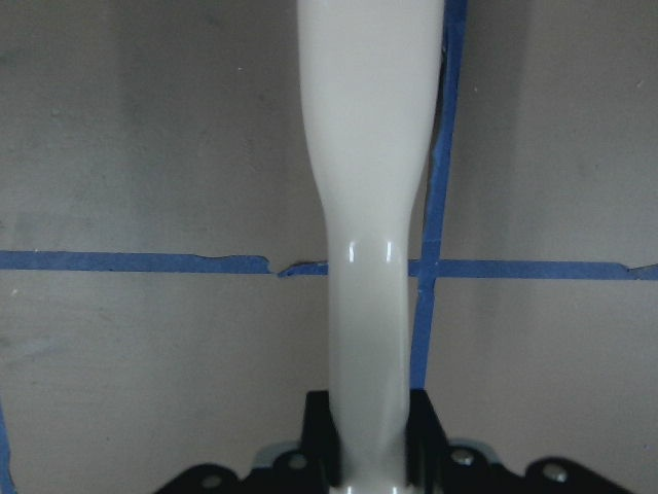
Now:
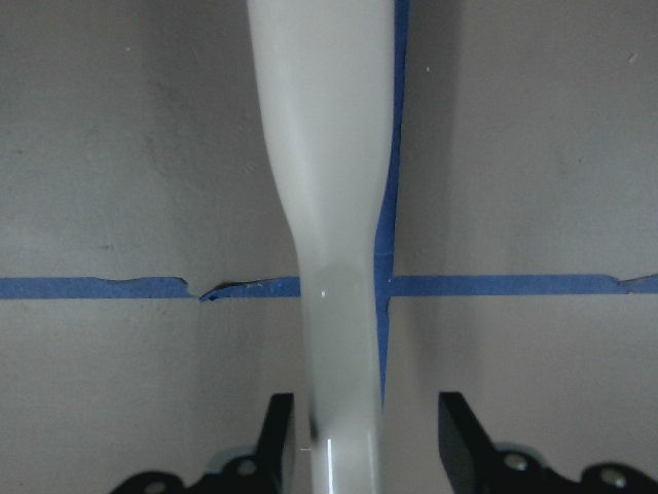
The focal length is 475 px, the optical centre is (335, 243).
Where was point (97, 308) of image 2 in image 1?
[192, 280]
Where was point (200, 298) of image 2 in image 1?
[279, 274]
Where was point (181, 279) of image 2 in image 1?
[264, 257]
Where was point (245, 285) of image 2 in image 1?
[316, 264]
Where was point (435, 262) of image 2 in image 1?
[475, 249]
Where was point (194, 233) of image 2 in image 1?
[279, 218]
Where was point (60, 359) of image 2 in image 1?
[156, 325]
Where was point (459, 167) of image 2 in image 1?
[497, 169]
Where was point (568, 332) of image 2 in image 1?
[585, 313]
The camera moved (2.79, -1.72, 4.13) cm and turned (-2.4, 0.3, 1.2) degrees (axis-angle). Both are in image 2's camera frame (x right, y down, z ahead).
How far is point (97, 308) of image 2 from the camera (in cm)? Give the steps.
In image 1: (192, 280)
Lens distortion: small
Corrected for the turn = (192, 280) rotated by (2.4, -0.3, -1.2) degrees = (190, 263)
Parallax in x = 190 − 97 = 93 px
Pixels from centre = 190 − 335 = -145 px
Depth = (focal length × move right − pixels from centre × move ahead) / parallax = (475 × 2.79 − (-145) × 4.13) / 93 = (1325.25 − (-598.85)) / 93 = 1924.1 / 93 = 20.7 cm
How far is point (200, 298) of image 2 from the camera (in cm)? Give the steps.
In image 1: (279, 274)
Lens distortion: small
Corrected for the turn = (279, 274) rotated by (2.4, -0.3, -1.2) degrees = (277, 255)
Parallax in x = 277 − 200 = 77 px
Pixels from centre = 277 − 335 = -58 px
Depth = (focal length × move right − pixels from centre × move ahead) / parallax = (475 × 2.79 − (-58) × 4.13) / 77 = (1325.25 − (-239.54)) / 77 = 1564.79 / 77 = 20.3 cm
